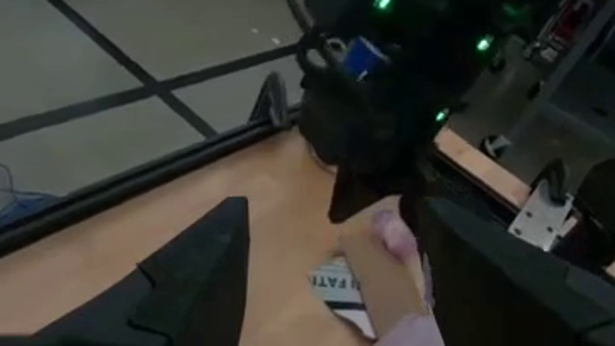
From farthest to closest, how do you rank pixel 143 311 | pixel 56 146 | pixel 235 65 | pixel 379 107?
pixel 235 65, pixel 56 146, pixel 379 107, pixel 143 311

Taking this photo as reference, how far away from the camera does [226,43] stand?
2.666 metres

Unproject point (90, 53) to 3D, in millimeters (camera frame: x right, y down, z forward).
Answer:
(-885, -488, 2177)

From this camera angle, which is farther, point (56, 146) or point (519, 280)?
point (56, 146)

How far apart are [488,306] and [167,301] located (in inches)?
1.77

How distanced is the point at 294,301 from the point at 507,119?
2922 millimetres

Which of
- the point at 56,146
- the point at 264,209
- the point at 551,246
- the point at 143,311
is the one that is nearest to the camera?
the point at 143,311

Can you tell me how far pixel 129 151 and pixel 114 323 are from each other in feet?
6.161

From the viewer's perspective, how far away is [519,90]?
356.0cm

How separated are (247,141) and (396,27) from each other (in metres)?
0.345

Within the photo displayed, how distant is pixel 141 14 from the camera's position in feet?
8.425

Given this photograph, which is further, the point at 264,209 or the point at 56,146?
the point at 56,146

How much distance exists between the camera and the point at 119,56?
7.337 feet

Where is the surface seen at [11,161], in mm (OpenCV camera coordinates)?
(-889, -33, 1612)

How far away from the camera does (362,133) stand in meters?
0.352

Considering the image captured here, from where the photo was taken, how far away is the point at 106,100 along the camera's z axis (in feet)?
6.545

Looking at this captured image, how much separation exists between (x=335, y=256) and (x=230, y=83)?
6.345 feet

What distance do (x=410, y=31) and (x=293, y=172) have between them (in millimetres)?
338

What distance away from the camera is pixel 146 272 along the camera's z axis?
0.243ft

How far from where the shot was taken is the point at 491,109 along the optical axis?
319.0cm

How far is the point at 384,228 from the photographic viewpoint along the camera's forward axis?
619 mm

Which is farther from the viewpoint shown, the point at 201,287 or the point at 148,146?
the point at 148,146

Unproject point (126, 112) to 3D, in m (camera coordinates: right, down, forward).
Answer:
(-0.667, -0.223, 1.989)
